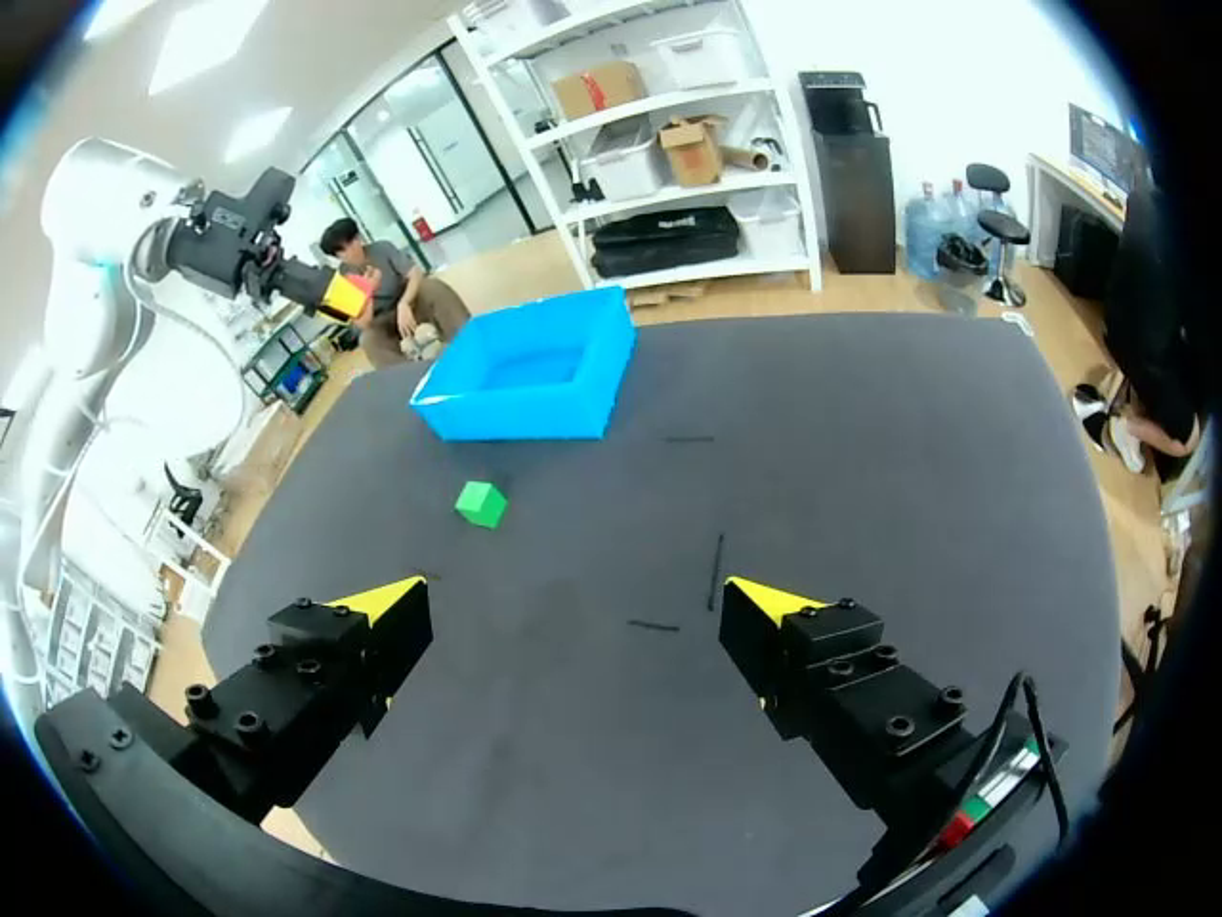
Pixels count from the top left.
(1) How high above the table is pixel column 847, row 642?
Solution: Approximately 18.1 cm
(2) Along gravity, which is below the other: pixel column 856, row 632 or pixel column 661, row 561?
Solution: Pixel column 661, row 561
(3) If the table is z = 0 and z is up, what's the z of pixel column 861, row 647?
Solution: Approximately 17.8 cm
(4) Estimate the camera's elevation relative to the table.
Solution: Approximately 26.8 cm
